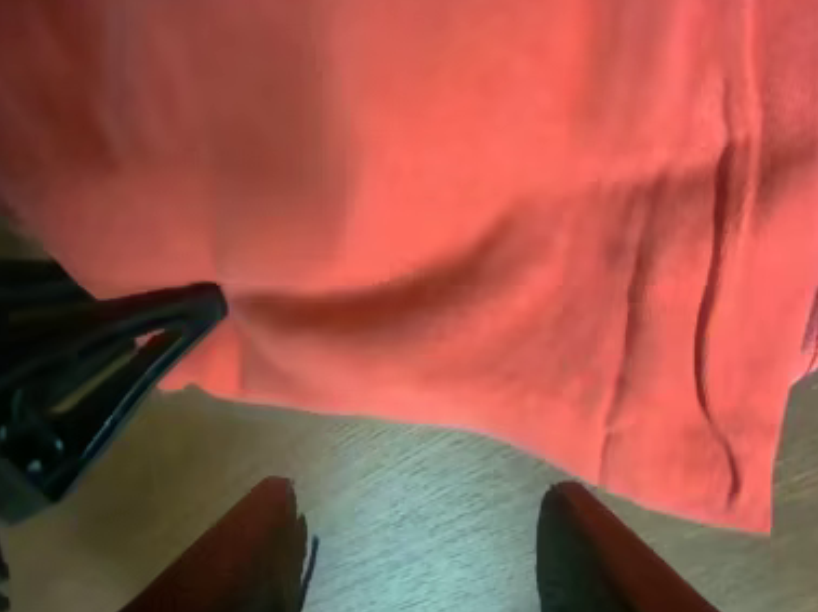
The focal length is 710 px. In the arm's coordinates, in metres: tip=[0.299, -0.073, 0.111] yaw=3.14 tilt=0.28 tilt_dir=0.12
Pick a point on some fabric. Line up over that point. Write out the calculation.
Fabric: pixel (503, 111)
Going straight down, the gripper lands at: (535, 201)
Error right in the image ≈ -0.010 m
Error up in the image ≈ 0.026 m
Image right, in the arm's axes = (cos(yaw), sin(yaw)) = (cos(3.14), sin(3.14)) = (-1.000, 0.002)
Image up, in the arm's axes = (-sin(yaw), cos(yaw)) = (-0.002, -1.000)
Move = error right * image right + error up * image up = -0.010 * (-1.000, 0.002) + 0.026 * (-0.002, -1.000) = (0.010, -0.026) m
New position = tip + move = (0.299, -0.073) + (0.010, -0.026) = (0.309, -0.099) m
Length of the move = sqrt(0.010^2 + (-0.026)^2) = 0.028 m
Lined up to begin with (within 0.02 m)? 0.028 >= 0.02, so no
